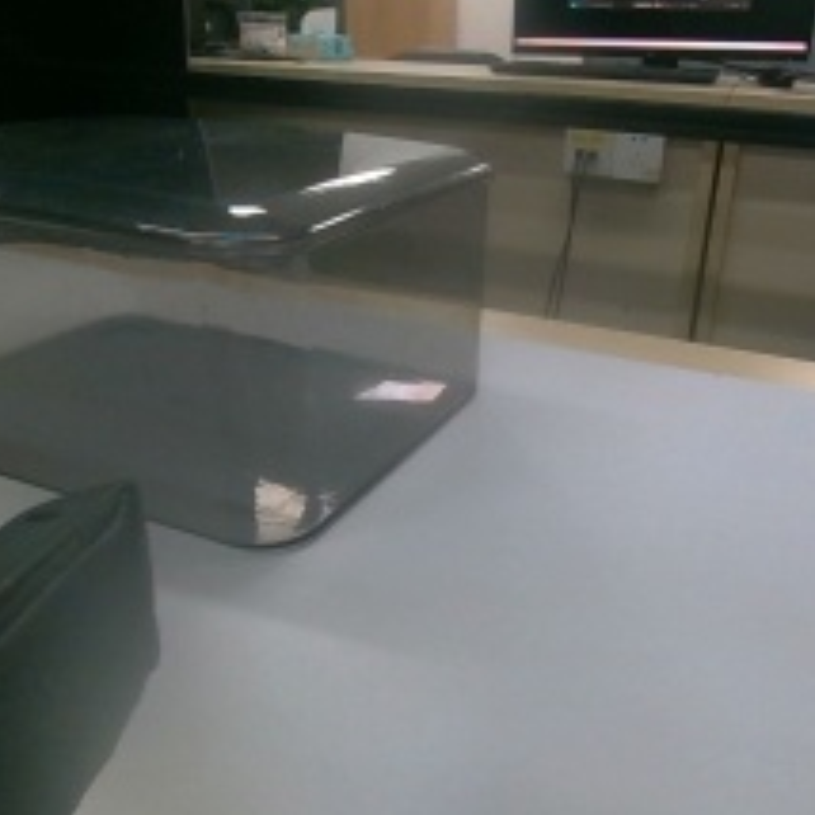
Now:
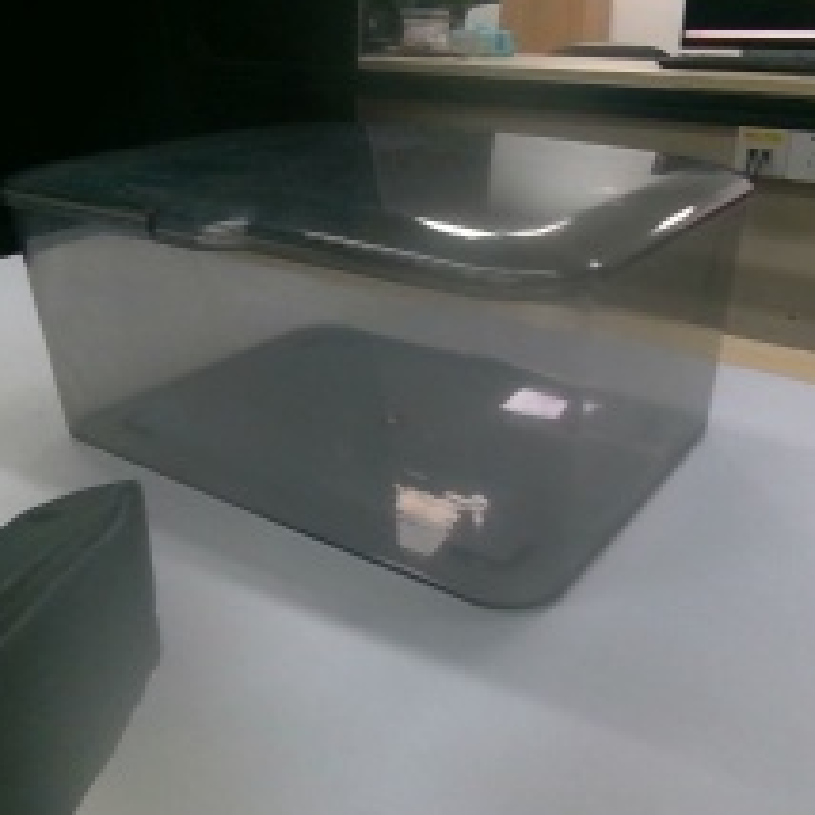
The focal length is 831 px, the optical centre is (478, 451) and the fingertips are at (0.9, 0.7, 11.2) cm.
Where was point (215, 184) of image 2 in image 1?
out of view
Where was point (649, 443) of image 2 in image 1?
[409, 401]
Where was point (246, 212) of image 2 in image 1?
out of view
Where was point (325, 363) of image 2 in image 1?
[115, 348]
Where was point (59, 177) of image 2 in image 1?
out of view
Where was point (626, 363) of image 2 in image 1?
[368, 323]
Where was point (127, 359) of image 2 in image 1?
out of view
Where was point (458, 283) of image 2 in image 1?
[188, 250]
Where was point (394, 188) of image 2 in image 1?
[143, 169]
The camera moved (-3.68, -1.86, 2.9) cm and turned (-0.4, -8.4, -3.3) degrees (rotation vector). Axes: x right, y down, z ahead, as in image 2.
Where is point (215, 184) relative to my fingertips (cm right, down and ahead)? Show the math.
Match in image 1: out of view, so can't triangulate
Depth by eye: about 26.4 cm
Right of the camera = (x - centre x) * depth / focal length = (215 - 478) * 26.4 / 831 = -8.4 cm
Down from the camera = (y - centre y) * depth / focal length = (184 - 451) * 26.4 / 831 = -8.5 cm
Offset = (right, down, depth) - fingertips = (-8.4, -8.5, 26.4) - (0.9, 0.7, 11.2) = (-9.3, -9.2, 15.2) cm
Would closing now pinch that exact spot? no
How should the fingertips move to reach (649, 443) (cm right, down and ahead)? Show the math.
Match in image 1: (409, 401)
Lens distortion: small
Without the rotation = (409, 401) rotated by (0.4, 8.4, 3.3) degrees = (534, 395)
Parallax in x = 534 - 649 = -115 px
Pixels from centre = 534 - 478 = 56 px
Depth = (focal length * move right - pixels from centre * move ahead) / parallax = (831 * (-3.68) - 56 * 2.9) / (-115) = (-3058.08 - 162.4) / (-115) = -3220.48 / (-115) = 28.0 cm
Right of the camera = (x - centre x) * depth / focal length = (649 - 478) * 28.0 / 831 = 5.8 cm
Down from the camera = (y - centre y) * depth / focal length = (443 - 451) * 28.0 / 831 = -0.3 cm
Offset = (right, down, depth) - fingertips = (5.8, -0.3, 28.0) - (0.9, 0.7, 11.2) = (4.9, -1.0, 16.8) cm
Would closing now pinch that exact spot? no
